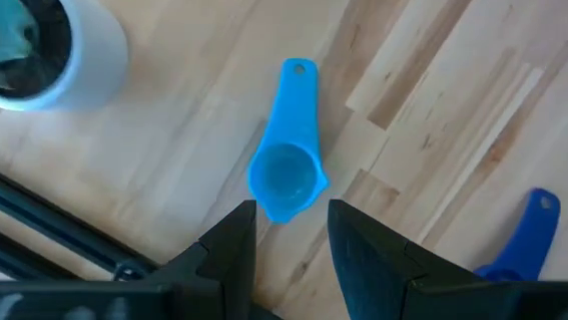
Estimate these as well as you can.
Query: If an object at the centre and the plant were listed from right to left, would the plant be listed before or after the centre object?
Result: After
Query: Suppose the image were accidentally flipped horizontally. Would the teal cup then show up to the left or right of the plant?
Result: Left
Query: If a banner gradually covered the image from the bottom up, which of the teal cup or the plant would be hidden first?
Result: The teal cup
